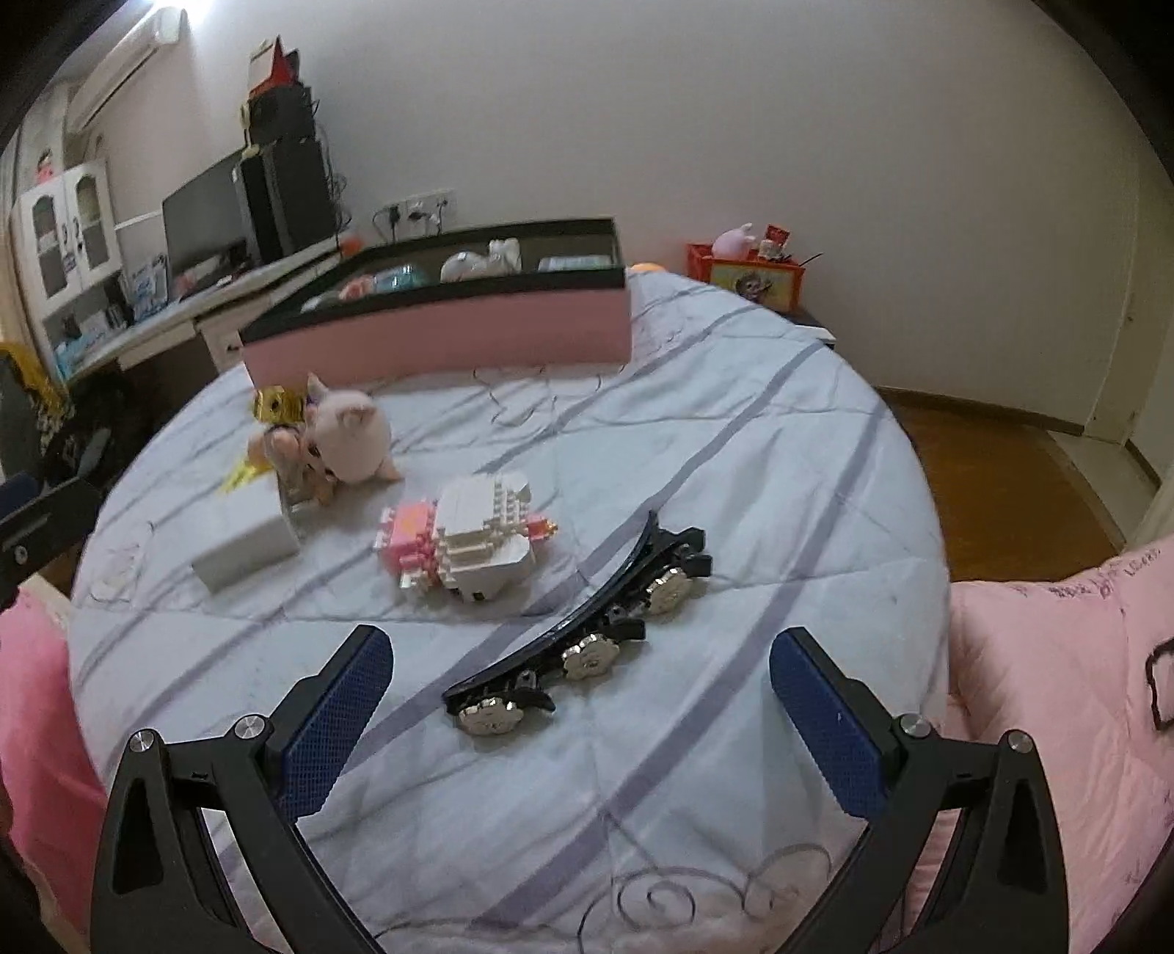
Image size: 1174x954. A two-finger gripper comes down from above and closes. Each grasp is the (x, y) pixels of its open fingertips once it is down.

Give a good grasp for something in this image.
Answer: [[436, 476], [498, 660]]

